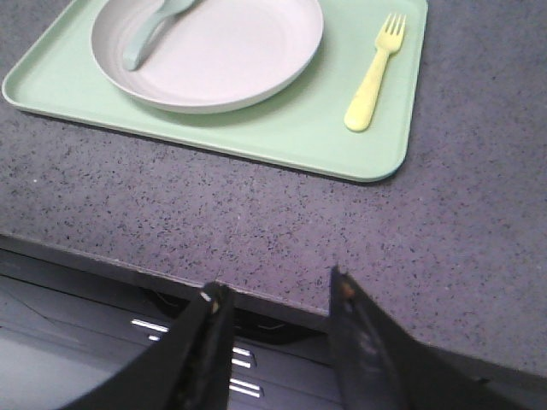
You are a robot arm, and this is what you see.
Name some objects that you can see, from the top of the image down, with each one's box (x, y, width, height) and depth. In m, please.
green tray: [3, 0, 424, 182], 0.375 m
gray spoon: [123, 0, 74, 71], 0.409 m
yellow fork: [344, 14, 62, 118], 0.370 m

